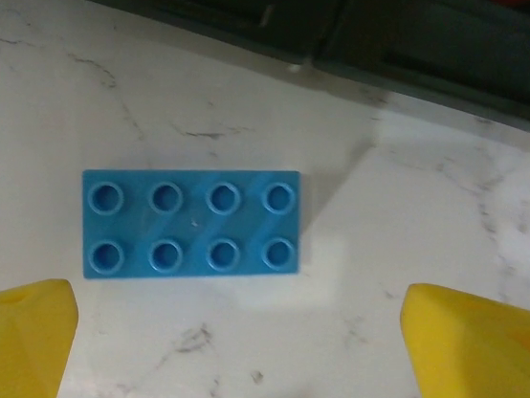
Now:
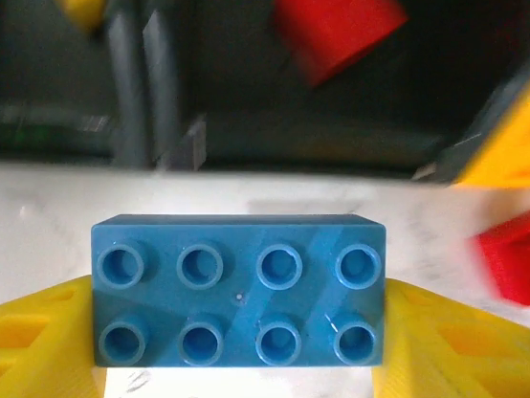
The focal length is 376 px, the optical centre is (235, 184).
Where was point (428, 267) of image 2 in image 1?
out of view
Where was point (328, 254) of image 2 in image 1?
moved
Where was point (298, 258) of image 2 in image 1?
moved
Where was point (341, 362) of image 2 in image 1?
moved
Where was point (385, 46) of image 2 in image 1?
out of view
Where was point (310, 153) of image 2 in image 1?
[522, 79]
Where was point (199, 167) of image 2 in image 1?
[372, 65]
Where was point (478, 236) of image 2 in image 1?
out of view
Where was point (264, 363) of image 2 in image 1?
moved
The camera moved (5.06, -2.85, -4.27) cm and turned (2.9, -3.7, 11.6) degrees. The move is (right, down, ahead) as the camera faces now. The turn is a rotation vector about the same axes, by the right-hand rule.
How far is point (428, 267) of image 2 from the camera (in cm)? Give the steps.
In image 1: out of view, so can't triangulate
Estimated depth ≈ 18.1 cm
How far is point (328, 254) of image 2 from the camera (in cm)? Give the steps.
In image 1: it moved, so can't triangulate
Estimated depth ≈ 7.9 cm
